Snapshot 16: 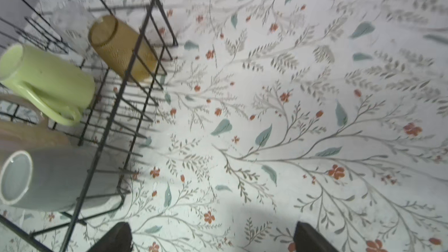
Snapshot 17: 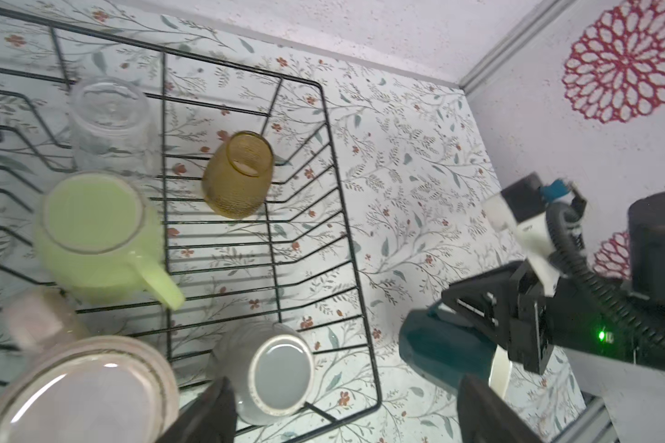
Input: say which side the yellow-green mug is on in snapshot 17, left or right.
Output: Left
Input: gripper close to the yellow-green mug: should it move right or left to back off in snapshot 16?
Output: Right
